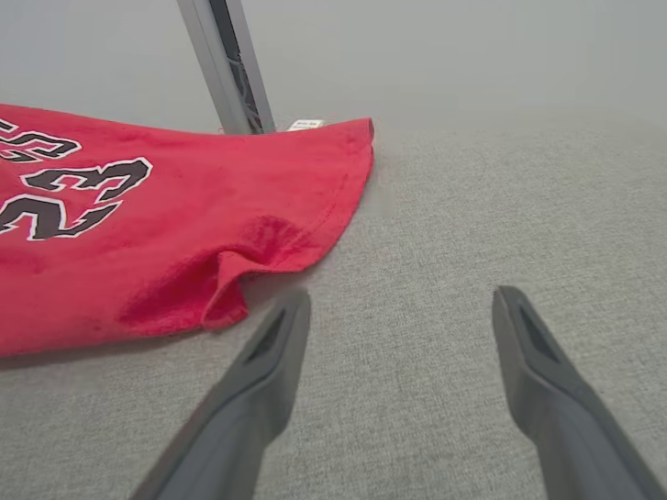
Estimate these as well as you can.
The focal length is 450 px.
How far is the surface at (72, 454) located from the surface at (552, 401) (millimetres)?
167mm
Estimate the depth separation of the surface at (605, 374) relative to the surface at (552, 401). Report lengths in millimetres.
83mm
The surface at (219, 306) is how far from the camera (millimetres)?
202mm
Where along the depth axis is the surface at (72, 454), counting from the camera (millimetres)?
168mm
